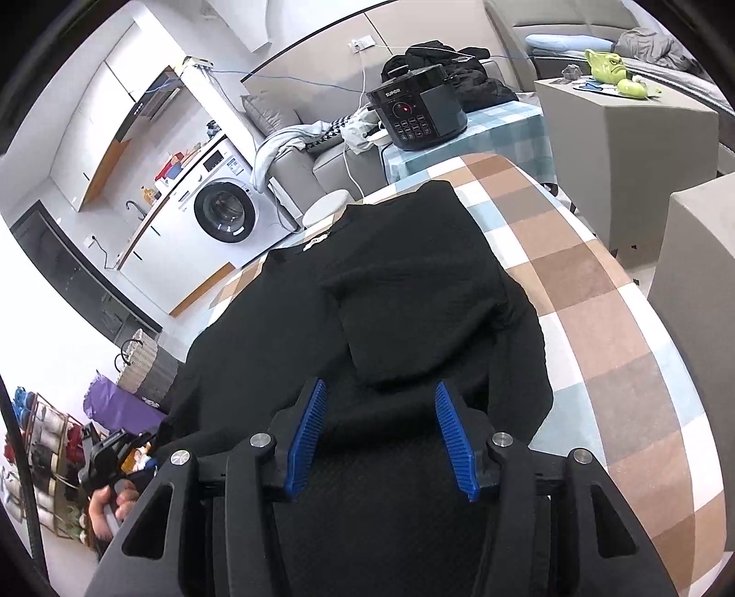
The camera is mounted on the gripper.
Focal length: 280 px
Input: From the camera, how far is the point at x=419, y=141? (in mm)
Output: 842 millimetres
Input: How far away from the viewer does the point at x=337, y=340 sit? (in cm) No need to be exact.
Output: 31 centimetres
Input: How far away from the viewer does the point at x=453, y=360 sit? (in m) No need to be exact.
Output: 0.22 metres
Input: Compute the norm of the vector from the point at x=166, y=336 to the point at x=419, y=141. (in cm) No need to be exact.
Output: 322 centimetres
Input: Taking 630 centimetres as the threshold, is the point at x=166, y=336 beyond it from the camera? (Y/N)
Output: N
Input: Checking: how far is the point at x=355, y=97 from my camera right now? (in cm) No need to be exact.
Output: 185 centimetres
